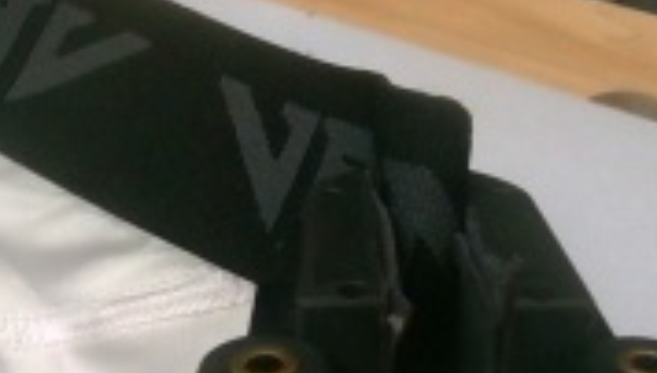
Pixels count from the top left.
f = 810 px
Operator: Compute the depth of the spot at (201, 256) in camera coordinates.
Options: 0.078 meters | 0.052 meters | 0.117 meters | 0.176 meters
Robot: 0.117 meters
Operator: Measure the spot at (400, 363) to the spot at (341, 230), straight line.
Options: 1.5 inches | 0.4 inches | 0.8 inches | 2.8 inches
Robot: 0.8 inches
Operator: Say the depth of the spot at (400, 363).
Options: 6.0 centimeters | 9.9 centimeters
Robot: 9.9 centimeters
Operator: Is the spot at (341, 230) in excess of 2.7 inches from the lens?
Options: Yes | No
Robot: Yes
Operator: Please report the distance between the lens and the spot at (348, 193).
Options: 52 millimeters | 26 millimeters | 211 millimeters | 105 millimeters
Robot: 105 millimeters
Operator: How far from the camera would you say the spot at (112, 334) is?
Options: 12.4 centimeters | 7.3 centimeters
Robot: 12.4 centimeters
